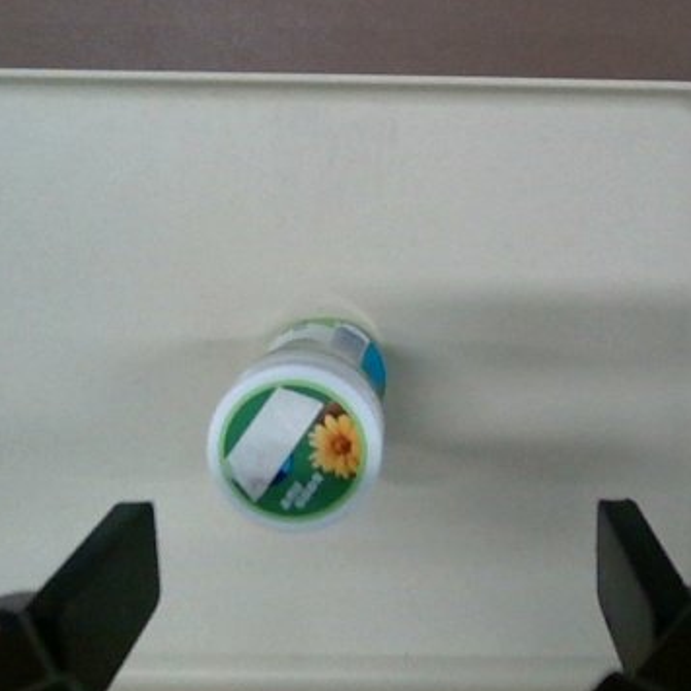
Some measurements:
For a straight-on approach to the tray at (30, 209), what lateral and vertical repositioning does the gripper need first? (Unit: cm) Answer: Translate 15.4 centimeters left and 5.0 centimeters up.
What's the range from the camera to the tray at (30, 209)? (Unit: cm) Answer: Its depth is about 30.5 centimeters.
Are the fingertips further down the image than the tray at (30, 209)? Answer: Yes.
